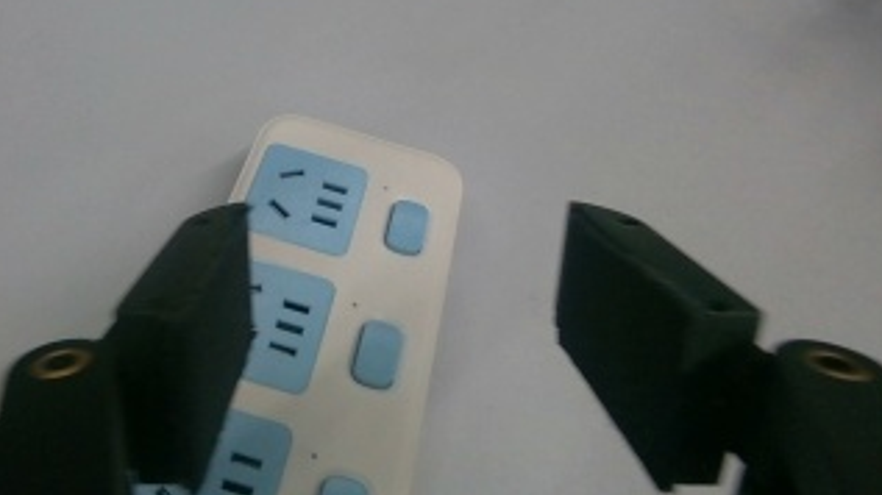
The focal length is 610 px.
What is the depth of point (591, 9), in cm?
30.5
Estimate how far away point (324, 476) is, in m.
0.152
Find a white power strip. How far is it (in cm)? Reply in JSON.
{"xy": [351, 196], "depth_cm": 19.5}
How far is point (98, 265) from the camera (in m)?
0.199
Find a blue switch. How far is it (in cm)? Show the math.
Location: (379, 340)
Endpoints: (370, 384), (386, 322)
Span in pixels = √((386 - 370)² + (384 - 322)²) = 64 px
Physical span ≈ 1.8 cm
Distance = focal length · physical span / span in pixels = 610 · 1.8 / 64 = 17.2 cm
